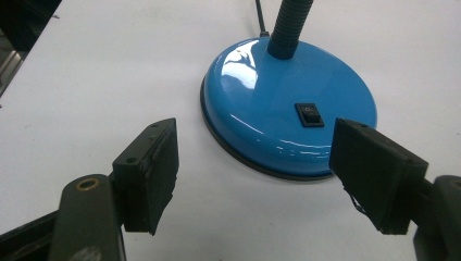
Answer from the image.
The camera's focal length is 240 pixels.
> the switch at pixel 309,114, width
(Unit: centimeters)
around 1.4 cm
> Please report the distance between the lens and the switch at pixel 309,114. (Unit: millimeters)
around 161 mm
